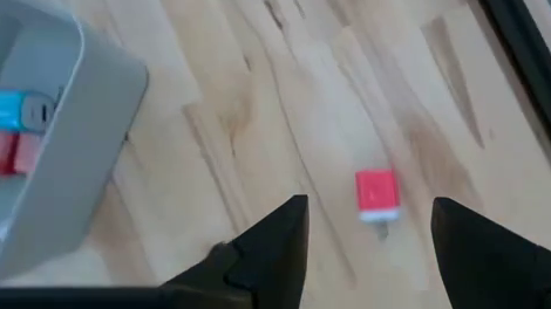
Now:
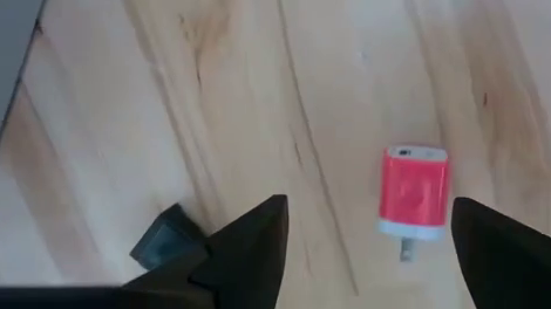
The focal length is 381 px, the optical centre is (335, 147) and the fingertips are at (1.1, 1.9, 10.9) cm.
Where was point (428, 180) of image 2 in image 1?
[384, 180]
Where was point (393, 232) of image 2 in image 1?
[369, 219]
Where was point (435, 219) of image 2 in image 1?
[394, 202]
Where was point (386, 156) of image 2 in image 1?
[357, 174]
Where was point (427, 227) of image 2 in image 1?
[390, 209]
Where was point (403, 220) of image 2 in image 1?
[375, 208]
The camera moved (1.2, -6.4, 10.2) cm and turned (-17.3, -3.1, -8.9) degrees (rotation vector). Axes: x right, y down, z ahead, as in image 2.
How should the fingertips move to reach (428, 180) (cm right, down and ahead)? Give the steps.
Same point in image 1: (384, 180)
Lens distortion: small
Corrected for the turn = (384, 180) rotated by (17.3, 3.1, 8.9) degrees = (409, 73)
Shift in y = 73 − 180 = -107 px
Pixels from centre = 73 − 147 = -74 px
Depth = (focal length × move down − pixels from centre × move ahead) ÷ shift = (381 × (-6.4) − (-74) × 10.2) ÷ (-107) = (-2438.4 − (-754.8)) ÷ (-107) = -1683.6 ÷ (-107) = 15.7 cm
Right of the camera = (x − centre x) × depth ÷ focal length = (428 − 335) × 15.7 ÷ 381 = 3.8 cm
Down from the camera = (y − centre y) × depth ÷ focal length = (180 − 147) × 15.7 ÷ 381 = 1.4 cm
Offset = (right, down, depth) − fingertips = (3.8, 1.4, 15.7) − (1.1, 1.9, 10.9) = (2.7, -0.5, 4.8) cm
Between the fingers? no
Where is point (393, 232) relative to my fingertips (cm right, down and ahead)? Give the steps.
Same point in image 1: (369, 219)
Lens distortion: small
Corrected for the turn = (369, 219) rotated by (17.3, 3.1, 8.9) degrees = (387, 109)
Shift in y = 109 − 232 = -123 px
Pixels from centre = 109 − 147 = -38 px
Depth = (focal length × move down − pixels from centre × move ahead) ÷ shift = (381 × (-6.4) − (-38) × 10.2) ÷ (-123) = (-2438.4 − (-387.6)) ÷ (-123) = -2050.8 ÷ (-123) = 16.7 cm
Right of the camera = (x − centre x) × depth ÷ focal length = (393 − 335) × 16.7 ÷ 381 = 2.5 cm
Down from the camera = (y − centre y) × depth ÷ focal length = (232 − 147) × 16.7 ÷ 381 = 3.7 cm
Offset = (right, down, depth) − fingertips = (2.5, 3.7, 16.7) − (1.1, 1.9, 10.9) = (1.4, 1.8, 5.8) cm
Between the fingers? no
